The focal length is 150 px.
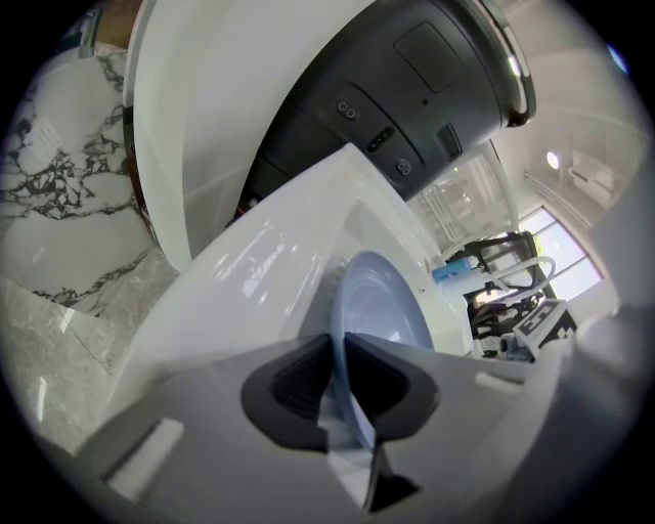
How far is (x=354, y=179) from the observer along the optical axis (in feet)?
0.769

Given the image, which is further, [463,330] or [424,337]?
[463,330]

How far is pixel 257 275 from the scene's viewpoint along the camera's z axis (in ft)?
0.279

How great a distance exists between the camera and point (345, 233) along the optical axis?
10.39 inches

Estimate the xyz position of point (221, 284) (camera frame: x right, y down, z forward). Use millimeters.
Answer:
(-44, 10, 54)

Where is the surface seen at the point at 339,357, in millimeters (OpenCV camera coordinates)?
(6, 69, 97)

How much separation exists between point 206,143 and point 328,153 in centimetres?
30.4

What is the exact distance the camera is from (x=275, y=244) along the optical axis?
0.272ft

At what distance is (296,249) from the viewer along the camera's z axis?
0.316 ft

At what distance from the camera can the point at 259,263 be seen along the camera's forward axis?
84mm

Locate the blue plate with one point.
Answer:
(384, 308)

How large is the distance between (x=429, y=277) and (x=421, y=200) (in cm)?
52.0

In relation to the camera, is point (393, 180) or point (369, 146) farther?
point (393, 180)

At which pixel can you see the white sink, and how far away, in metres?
(257, 267), 0.082 metres

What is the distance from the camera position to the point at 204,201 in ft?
0.964

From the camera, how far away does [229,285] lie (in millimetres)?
62

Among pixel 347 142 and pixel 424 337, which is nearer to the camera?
pixel 424 337

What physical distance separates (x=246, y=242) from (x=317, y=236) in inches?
2.33

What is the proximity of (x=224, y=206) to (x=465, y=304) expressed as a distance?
0.912 meters
